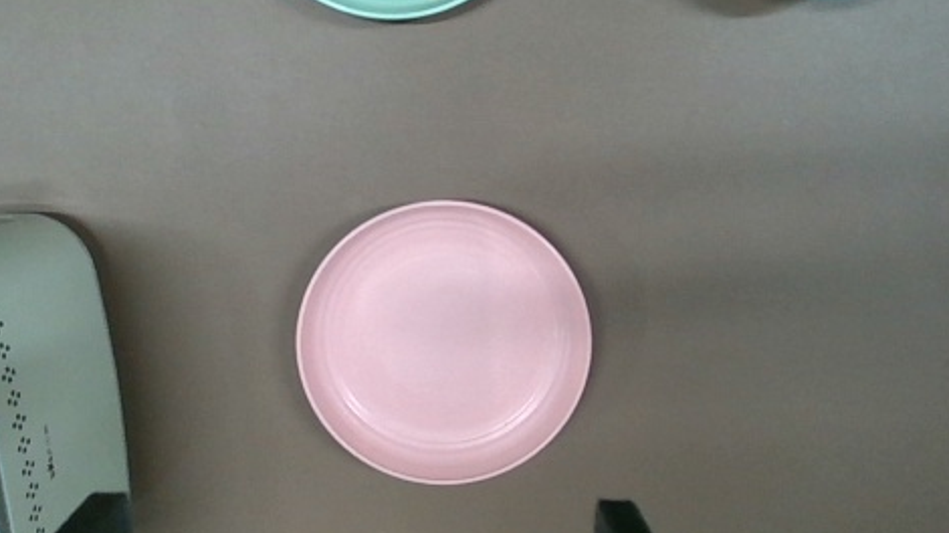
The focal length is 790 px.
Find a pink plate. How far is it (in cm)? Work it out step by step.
Location: (445, 328)
Edge pixels: (297, 343), (590, 343)
Span in the image = 590 - 297 = 293 px
True span ≈ 20.1 cm
Distance from the camera = focal length × true span / span in the image = 790 × 20.1 / 293 = 54.2 cm
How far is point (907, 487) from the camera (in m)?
0.562
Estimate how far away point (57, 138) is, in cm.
53.2
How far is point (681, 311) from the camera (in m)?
0.544
